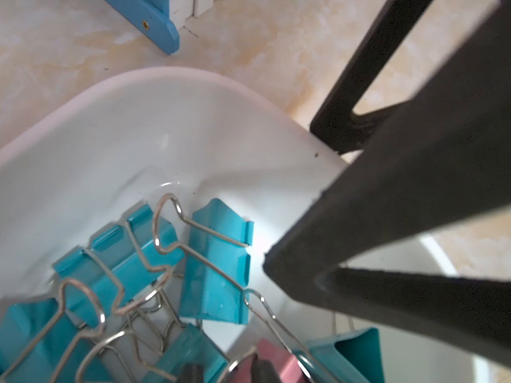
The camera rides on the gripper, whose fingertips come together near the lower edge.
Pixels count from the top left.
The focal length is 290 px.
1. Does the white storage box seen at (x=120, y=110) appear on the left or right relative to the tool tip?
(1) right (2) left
2
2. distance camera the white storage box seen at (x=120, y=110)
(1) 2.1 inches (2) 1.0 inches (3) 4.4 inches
3
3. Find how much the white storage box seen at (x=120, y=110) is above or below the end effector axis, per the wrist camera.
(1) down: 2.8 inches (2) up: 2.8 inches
2
